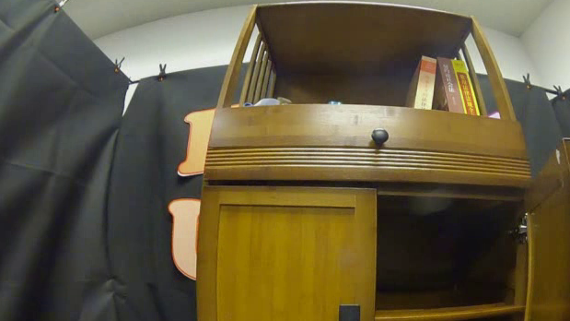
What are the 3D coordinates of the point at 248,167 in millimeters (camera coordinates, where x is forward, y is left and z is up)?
(478, 60, -11)

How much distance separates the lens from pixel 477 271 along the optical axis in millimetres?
525

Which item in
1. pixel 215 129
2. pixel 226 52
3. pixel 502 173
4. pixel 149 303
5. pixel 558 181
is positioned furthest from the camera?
pixel 226 52

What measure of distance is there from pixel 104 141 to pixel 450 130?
47.88 inches

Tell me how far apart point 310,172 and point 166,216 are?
794 millimetres

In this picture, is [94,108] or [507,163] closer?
[507,163]

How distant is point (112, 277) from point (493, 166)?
48.47 inches

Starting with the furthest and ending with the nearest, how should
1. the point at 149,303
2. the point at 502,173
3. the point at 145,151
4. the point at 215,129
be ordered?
the point at 145,151
the point at 149,303
the point at 215,129
the point at 502,173

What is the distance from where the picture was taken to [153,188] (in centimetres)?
110.5

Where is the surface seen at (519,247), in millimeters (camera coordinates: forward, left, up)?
(370, -405, -152)

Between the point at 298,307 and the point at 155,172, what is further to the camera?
the point at 155,172

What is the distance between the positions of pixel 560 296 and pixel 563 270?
4.5 cm

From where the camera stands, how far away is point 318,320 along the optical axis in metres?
0.368

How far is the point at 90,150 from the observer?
39.15 inches

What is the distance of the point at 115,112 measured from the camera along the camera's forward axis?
1.166 m

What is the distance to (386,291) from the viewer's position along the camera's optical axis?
67.2 centimetres

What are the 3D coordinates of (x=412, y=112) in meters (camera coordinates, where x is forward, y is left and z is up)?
(0.482, -0.218, 0.105)

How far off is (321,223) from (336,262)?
7.0 cm

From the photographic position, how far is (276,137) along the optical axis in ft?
1.620

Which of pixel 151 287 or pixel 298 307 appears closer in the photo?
pixel 298 307

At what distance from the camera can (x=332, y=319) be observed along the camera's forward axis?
14.37 inches

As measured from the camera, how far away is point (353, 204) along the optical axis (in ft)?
1.416

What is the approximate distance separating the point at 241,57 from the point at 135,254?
881mm
